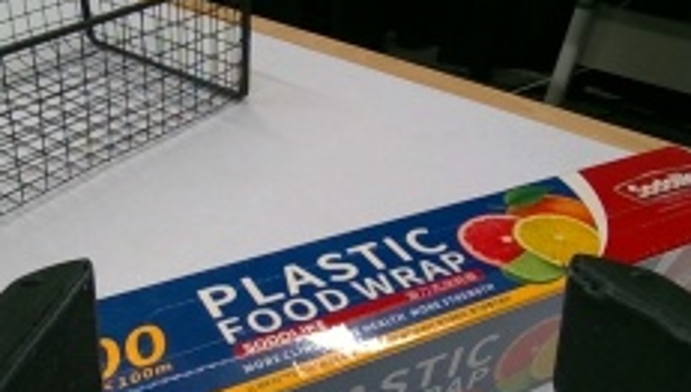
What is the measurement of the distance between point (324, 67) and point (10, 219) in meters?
0.25

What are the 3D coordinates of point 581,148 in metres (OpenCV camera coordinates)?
(0.137, -0.027, 0.402)

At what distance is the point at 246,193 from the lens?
32.9 cm

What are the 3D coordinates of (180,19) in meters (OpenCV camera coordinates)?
(-0.134, -0.143, 0.528)

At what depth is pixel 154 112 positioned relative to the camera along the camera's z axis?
15.28 inches

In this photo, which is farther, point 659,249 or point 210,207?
point 210,207

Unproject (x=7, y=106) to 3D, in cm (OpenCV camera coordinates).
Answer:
(-20.3, -5.5, 37.6)

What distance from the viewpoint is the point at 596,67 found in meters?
1.71

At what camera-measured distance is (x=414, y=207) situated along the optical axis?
0.34 meters

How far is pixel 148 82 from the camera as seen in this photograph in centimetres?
42.1

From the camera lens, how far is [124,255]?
0.911ft

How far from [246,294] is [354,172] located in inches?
7.02

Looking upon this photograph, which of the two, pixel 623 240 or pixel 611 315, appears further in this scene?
pixel 623 240

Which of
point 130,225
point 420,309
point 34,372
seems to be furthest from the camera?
point 130,225

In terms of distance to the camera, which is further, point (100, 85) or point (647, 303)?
point (100, 85)

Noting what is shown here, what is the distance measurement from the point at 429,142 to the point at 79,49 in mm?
257

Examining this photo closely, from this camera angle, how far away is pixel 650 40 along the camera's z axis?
1642 millimetres

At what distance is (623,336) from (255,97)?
1.170ft

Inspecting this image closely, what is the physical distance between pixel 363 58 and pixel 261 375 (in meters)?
0.40

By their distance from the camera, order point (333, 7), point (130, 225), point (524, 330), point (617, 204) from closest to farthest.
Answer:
point (524, 330)
point (617, 204)
point (130, 225)
point (333, 7)

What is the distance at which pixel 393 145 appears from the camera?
0.38 m

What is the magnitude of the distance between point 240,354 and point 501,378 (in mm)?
102

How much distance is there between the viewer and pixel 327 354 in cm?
17.1
